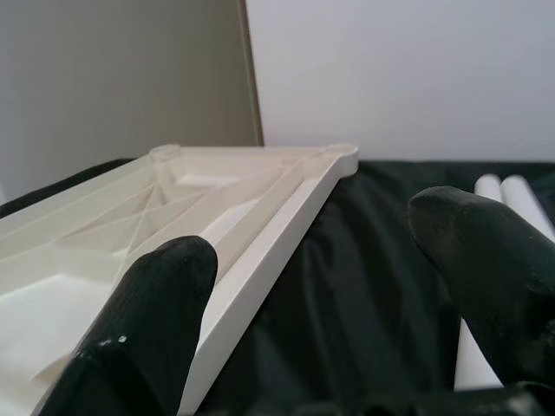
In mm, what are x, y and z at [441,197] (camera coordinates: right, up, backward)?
(41, 2, -88)

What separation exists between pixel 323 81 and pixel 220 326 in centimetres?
40.5

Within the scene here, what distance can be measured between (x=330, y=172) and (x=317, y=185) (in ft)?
0.173

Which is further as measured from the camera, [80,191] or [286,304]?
[80,191]

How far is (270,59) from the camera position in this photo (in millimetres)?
536

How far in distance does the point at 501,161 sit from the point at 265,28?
38.0cm

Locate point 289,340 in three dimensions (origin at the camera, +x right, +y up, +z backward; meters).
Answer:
(0.007, -0.091, -0.234)

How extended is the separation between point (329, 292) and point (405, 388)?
0.096 meters

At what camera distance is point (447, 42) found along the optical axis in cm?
43.9

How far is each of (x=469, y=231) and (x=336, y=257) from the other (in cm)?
25.3

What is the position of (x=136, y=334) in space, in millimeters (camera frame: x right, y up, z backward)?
(-25, -23, -60)

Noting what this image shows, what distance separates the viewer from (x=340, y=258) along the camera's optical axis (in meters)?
0.320

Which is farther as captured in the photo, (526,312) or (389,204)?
(389,204)

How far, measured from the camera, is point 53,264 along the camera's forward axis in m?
0.312

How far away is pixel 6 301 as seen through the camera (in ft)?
0.904

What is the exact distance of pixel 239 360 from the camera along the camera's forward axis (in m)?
0.219

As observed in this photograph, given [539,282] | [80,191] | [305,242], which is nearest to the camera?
[539,282]

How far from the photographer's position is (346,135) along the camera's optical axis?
521 millimetres

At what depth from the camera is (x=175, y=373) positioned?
0.236ft

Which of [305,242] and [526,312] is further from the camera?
[305,242]

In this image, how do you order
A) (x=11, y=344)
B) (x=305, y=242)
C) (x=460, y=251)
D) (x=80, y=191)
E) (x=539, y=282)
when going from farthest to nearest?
(x=80, y=191), (x=305, y=242), (x=11, y=344), (x=460, y=251), (x=539, y=282)

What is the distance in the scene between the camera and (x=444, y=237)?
0.084m

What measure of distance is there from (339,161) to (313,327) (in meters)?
0.279
